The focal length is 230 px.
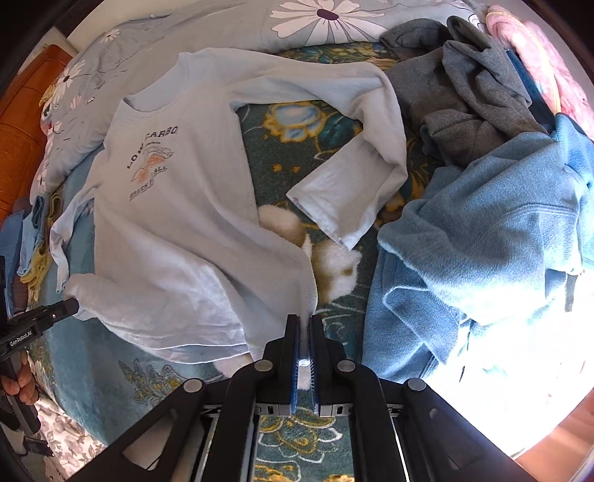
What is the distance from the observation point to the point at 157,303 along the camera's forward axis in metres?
0.17

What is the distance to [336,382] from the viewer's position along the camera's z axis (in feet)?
0.24

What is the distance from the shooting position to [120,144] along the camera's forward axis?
198 millimetres

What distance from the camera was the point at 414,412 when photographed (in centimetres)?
5.3

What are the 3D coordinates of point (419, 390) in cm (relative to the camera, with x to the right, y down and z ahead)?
(4.0, 4.4, 6.0)

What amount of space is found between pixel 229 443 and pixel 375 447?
3.7 cm

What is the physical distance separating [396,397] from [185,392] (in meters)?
0.07

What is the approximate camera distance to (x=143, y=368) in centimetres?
15.9

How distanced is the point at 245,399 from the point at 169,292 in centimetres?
14.0

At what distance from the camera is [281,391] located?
0.226 ft

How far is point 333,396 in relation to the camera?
0.07m

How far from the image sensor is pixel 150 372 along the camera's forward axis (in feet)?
0.52

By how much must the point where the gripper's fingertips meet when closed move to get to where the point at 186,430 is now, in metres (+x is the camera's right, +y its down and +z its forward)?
(-0.034, 0.012, -0.084)

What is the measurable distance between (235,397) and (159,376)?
15.4cm

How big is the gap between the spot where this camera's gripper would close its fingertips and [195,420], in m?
0.09

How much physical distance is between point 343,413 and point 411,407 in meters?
0.02

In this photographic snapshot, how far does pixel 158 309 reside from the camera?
16.5 cm

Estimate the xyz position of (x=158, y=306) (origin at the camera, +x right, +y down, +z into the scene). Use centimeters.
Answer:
(-12.1, 3.8, 16.5)

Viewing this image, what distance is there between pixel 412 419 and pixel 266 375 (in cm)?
5.1

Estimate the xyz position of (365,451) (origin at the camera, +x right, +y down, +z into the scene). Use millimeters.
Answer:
(16, 47, 41)
